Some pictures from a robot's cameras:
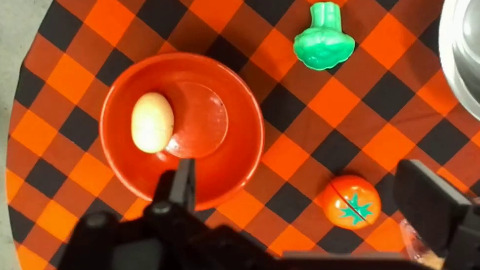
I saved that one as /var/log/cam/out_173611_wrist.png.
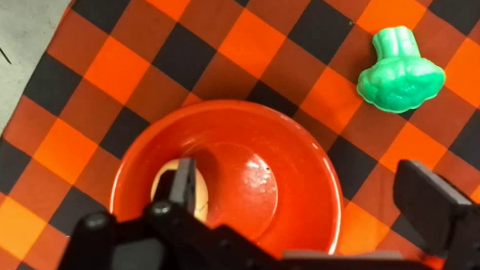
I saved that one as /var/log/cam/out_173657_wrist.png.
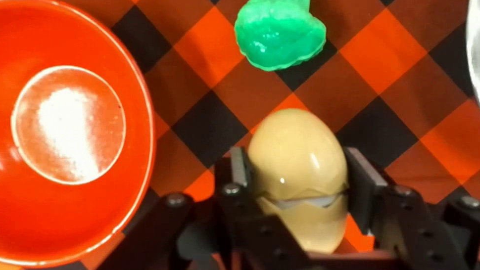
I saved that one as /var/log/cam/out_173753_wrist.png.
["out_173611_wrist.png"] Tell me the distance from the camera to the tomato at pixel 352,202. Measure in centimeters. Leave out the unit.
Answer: 37.4
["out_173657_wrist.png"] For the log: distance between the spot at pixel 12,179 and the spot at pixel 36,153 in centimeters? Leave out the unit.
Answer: 3.1
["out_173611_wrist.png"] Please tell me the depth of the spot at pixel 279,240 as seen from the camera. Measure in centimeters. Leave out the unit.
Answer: 43.9
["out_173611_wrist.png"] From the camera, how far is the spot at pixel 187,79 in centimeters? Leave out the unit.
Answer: 38.0
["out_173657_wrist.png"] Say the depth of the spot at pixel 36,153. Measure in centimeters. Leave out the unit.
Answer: 29.5
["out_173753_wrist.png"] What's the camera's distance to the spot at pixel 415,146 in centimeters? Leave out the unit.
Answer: 24.6
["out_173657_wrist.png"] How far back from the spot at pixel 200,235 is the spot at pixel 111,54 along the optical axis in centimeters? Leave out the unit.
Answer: 19.1
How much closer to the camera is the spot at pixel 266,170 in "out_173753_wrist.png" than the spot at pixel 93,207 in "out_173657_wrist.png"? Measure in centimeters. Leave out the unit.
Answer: 15.0
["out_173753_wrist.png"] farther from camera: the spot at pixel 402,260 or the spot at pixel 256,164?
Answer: spot at pixel 256,164
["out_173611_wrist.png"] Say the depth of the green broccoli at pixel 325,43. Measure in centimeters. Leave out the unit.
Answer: 32.4
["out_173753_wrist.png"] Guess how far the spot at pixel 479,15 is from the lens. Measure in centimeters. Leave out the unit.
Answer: 16.5
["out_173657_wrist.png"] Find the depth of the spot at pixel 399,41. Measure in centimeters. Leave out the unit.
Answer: 26.7
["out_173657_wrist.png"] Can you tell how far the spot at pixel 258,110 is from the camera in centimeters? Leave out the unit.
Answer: 24.4
